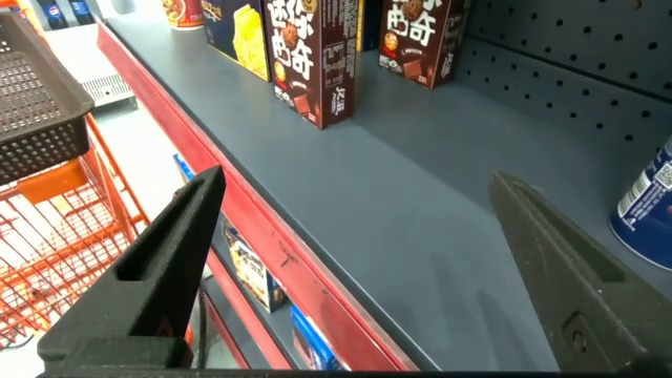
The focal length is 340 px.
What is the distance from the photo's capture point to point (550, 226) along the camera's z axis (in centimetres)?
9.2

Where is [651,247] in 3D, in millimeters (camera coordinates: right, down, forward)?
(228, 42, 247)

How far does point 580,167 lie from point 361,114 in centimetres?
21.9

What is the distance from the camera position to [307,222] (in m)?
0.278

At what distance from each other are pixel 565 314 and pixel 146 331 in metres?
0.094

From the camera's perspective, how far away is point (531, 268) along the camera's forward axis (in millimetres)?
96

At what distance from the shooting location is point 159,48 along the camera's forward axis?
505mm

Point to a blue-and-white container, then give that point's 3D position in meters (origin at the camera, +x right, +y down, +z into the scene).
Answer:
[646, 210], at (0.221, 0.015, 0.243)

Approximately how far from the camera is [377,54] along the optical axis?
1.659 ft

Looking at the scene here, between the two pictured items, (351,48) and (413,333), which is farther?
(351,48)

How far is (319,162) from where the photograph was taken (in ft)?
1.075

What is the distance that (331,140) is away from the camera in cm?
35.2

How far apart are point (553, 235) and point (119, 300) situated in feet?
0.336

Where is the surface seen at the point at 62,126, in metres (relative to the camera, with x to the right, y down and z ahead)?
(-0.362, -0.084, 0.456)

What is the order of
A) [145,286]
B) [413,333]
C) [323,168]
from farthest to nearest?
1. [323,168]
2. [413,333]
3. [145,286]

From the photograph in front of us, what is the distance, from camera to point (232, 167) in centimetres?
32.3

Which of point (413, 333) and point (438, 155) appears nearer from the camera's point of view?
point (413, 333)

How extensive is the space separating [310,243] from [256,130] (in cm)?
15.2
